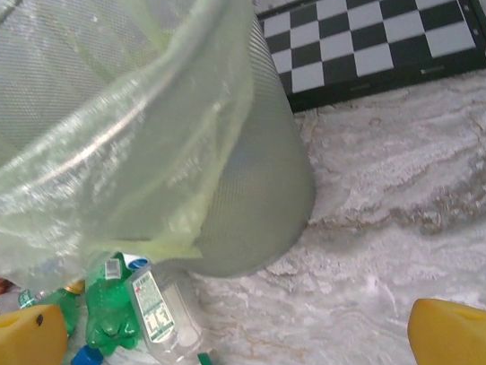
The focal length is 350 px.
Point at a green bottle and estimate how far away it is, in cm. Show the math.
Position in the image: (113, 327)
Edge pixels: (87, 308), (130, 301)
Size in the image = sqrt((130 - 87)**2 + (308 - 301)**2) = 44 px
Physical size ~ 4.8 cm
Distance from the camera = focal length * physical size / size in the image = 350 * 4.8 / 44 = 38.2 cm
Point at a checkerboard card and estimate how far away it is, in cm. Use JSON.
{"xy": [392, 30], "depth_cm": 42.3}
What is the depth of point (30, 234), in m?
0.166
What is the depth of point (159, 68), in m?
0.153
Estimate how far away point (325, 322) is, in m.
0.347
